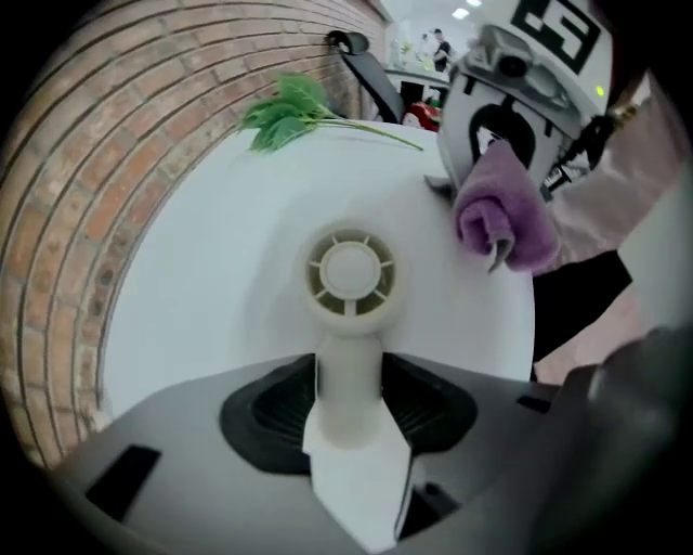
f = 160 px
dist point (x=369, y=349) to the fan at (x=350, y=273):
0.045 m
point (x=203, y=295) distance to camera:
0.138 m
range point (x=240, y=340) to point (x=395, y=344):
0.131 m
camera-to-point (x=257, y=239) distance:
0.157 m
